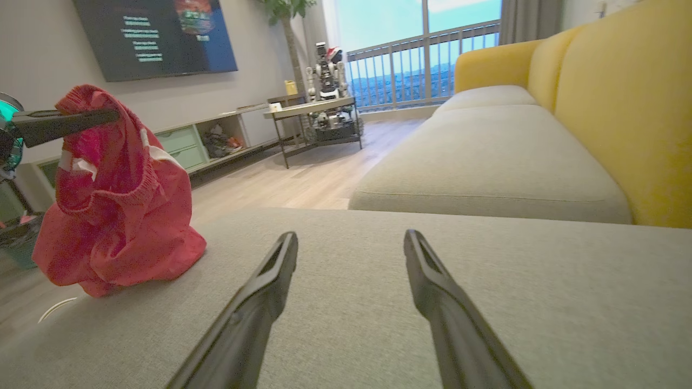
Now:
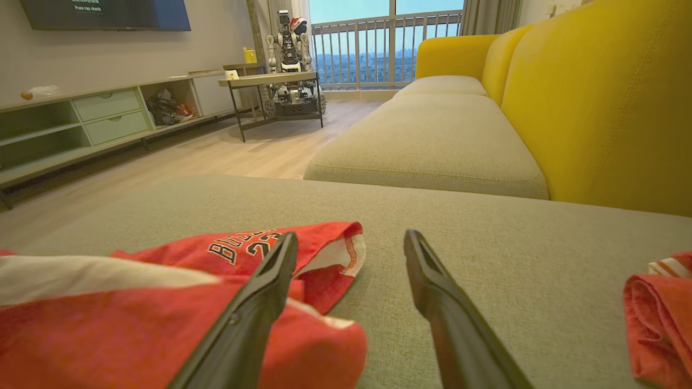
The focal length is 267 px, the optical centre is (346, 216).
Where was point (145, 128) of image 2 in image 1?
[200, 162]
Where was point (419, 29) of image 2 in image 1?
[455, 43]
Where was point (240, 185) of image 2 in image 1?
[289, 219]
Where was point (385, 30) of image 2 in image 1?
[419, 49]
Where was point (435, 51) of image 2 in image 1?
[474, 63]
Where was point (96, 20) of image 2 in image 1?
[157, 69]
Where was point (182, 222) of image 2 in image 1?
[236, 263]
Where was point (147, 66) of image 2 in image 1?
[201, 105]
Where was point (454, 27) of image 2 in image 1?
[491, 37]
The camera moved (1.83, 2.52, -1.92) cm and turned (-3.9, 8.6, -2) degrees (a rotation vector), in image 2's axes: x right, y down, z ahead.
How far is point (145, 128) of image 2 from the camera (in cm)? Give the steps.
Match in image 1: (200, 162)
Lens distortion: small
With the camera's turn undone = (200, 162) rotated by (3.9, -8.6, 2) degrees = (142, 130)
Shift in x = 142 - 145 = -3 px, too small to triangulate
Estimated depth ≈ 199.6 cm
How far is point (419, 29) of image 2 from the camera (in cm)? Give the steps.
Match in image 1: (455, 43)
Lens distortion: small
With the camera's turn undone = (455, 43) rotated by (3.9, -8.6, 2) degrees = (421, 29)
Shift in x = 421 - 419 = 2 px, too small to triangulate
Estimated depth ≈ 336.5 cm
